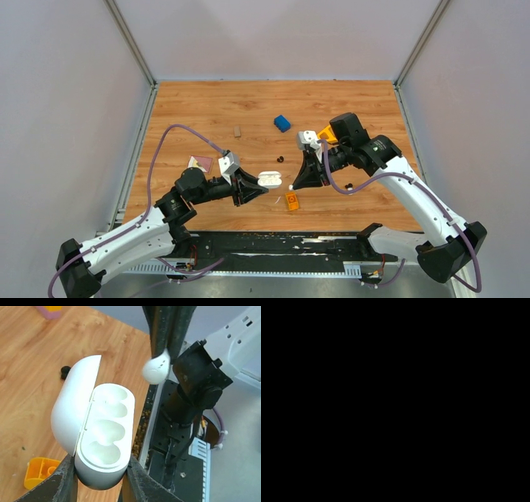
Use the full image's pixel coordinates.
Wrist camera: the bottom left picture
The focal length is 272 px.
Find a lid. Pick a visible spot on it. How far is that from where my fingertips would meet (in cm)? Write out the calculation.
Where the fingertips would meet: at (101, 459), depth ≈ 14.9 cm
Lid: at (73, 403), depth ≈ 11.5 cm
Ahead = object depth - fingertip depth = 11.5 - 14.9 = -3.4 cm
Right of the fingertips ≈ -1.1 cm
Down from the fingertips ≈ -2.8 cm
Total distance = √(ahead² + right² + down²) = √((-3.4)² + (-1.1)² + (-2.8)²) = 4.5 cm
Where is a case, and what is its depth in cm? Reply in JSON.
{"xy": [104, 432], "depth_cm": 12.3}
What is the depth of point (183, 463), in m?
0.464
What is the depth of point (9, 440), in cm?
39.1
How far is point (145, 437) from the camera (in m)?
0.481
